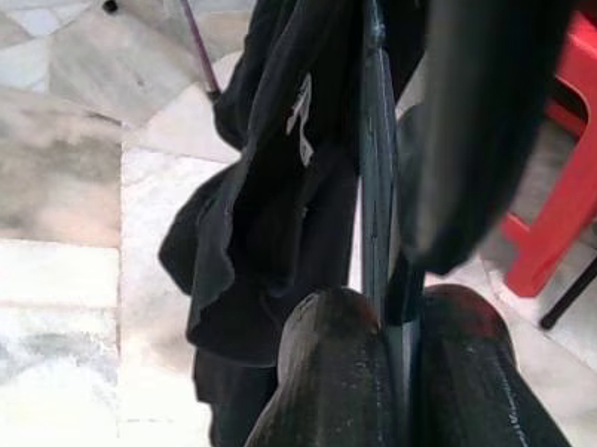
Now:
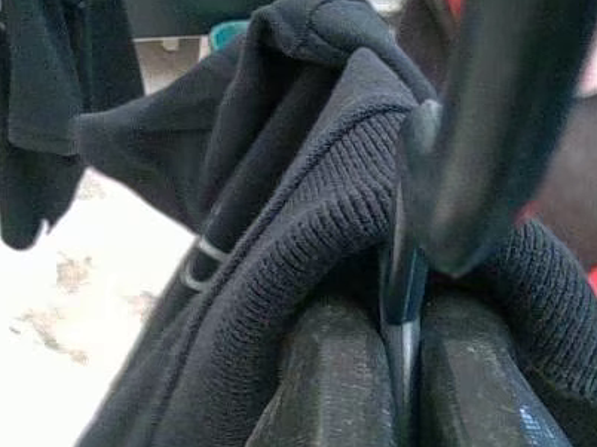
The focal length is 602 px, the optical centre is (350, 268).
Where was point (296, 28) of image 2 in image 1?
moved
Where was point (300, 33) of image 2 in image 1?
moved
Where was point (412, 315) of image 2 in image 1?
on the gripper
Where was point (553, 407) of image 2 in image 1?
on the gripper
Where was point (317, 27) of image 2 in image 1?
moved
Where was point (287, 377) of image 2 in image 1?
on the gripper
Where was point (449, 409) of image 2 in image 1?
on the gripper
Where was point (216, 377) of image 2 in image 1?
on the gripper
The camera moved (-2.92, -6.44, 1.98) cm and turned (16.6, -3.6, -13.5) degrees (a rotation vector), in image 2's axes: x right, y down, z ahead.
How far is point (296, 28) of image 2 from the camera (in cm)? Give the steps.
In image 1: it moved, so can't triangulate
Depth ≈ 15.4 cm
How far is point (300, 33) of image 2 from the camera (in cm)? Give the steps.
In image 1: it moved, so can't triangulate
Depth ≈ 15.3 cm
